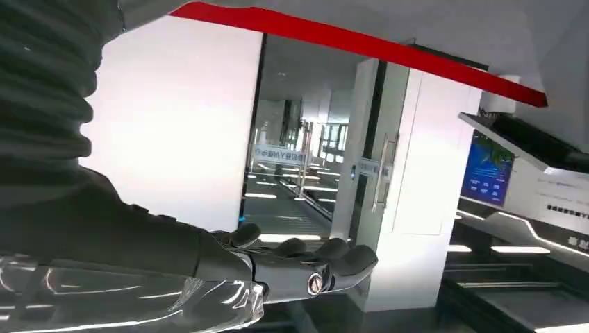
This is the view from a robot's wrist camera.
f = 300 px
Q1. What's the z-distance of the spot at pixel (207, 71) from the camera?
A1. 2.73 m.

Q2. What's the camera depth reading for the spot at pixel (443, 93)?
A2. 3.03 m.

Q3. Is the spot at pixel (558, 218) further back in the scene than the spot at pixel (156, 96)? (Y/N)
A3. Y.

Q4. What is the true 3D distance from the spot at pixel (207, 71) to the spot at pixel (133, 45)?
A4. 0.61 m.

